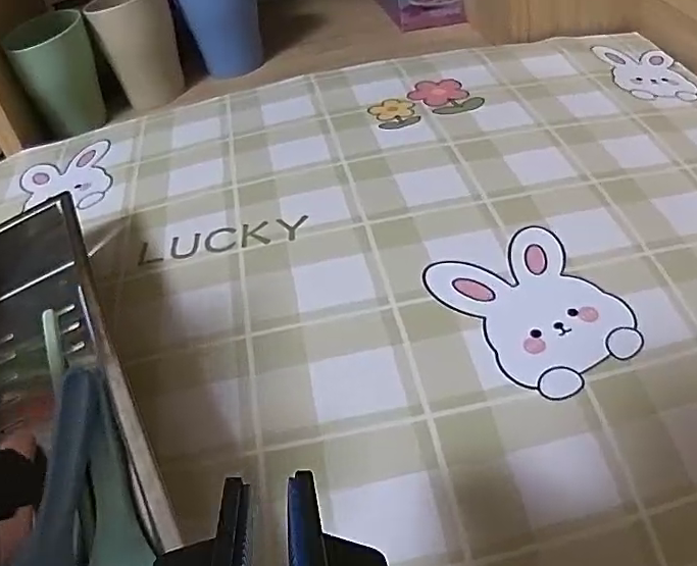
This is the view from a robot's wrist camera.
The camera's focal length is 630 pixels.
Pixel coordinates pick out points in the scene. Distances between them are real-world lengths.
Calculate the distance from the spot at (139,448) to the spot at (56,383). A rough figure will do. 10 centimeters
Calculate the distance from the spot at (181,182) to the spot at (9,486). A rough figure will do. 25 centimeters
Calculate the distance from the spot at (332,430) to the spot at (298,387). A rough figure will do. 3 centimeters
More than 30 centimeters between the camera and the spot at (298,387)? No
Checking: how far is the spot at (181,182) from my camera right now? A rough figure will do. I'd estimate 38 centimeters.
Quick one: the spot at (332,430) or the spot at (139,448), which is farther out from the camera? It's the spot at (332,430).
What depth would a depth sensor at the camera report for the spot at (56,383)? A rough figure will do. Roughly 26 centimeters.
